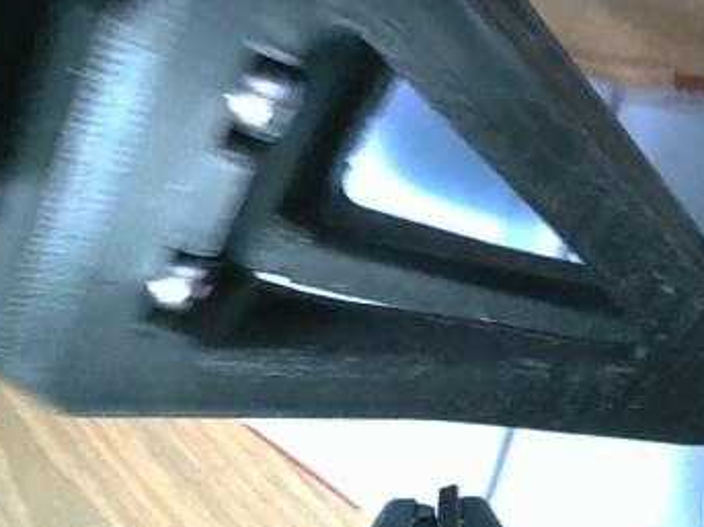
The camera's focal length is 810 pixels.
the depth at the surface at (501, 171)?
Around 3.1 inches.
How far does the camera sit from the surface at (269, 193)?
Around 3.4 inches.
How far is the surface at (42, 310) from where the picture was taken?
Around 3.3 inches.
